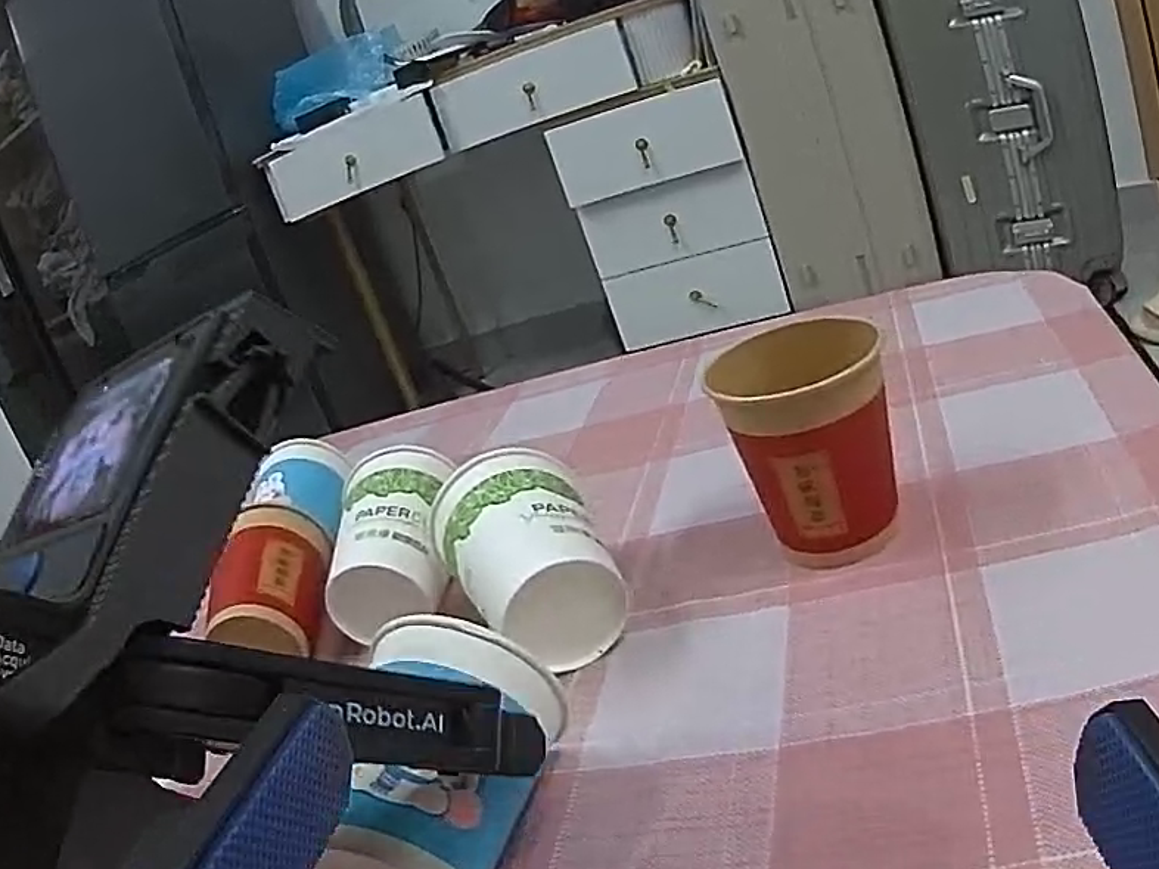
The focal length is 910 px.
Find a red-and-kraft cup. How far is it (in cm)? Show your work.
Pixel: (822, 503)
Edge pixels: (776, 326), (881, 546)
Size in pixels = √((881 - 776)² + (546 - 326)²) = 244 px
Actual size ≈ 10.3 cm
Distance from the camera = focal length · actual size / size in pixels = 910 · 10.3 / 244 = 38.4 cm
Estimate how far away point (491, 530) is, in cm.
36.0
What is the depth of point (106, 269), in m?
1.837
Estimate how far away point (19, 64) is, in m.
1.726
